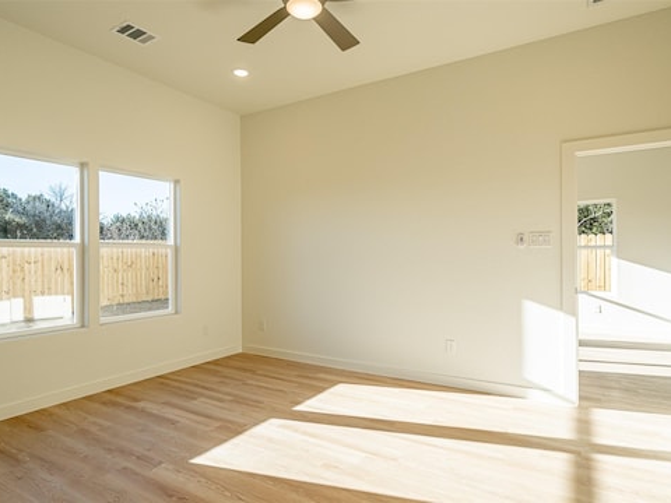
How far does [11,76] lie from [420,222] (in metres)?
3.70

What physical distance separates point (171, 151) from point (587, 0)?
13.1ft

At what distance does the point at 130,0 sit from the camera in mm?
2956

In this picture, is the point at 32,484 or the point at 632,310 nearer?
the point at 32,484

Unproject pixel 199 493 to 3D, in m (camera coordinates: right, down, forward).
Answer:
(-0.72, 1.28, 2.17)

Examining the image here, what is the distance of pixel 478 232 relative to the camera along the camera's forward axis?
3868mm

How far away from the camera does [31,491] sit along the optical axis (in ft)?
7.22

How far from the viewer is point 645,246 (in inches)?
258

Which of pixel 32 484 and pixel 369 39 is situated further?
pixel 369 39

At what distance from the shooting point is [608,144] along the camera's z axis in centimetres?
332

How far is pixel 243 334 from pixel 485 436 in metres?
3.39

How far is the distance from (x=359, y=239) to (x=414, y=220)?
66cm

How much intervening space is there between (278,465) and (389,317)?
85.6 inches

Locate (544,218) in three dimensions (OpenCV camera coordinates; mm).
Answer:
(1800, -283, 3572)

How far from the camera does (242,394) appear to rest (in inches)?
146

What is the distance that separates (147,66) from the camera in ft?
13.1

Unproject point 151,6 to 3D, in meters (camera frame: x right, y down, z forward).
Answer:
(-1.35, -1.81, 3.02)

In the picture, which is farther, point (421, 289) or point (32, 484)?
point (421, 289)

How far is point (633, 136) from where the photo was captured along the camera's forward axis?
3239 millimetres

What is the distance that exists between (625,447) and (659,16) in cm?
315

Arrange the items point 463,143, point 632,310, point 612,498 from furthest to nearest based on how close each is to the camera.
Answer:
point 632,310 → point 463,143 → point 612,498

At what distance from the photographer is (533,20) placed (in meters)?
3.26

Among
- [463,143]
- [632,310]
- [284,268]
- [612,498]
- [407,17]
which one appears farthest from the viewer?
[632,310]
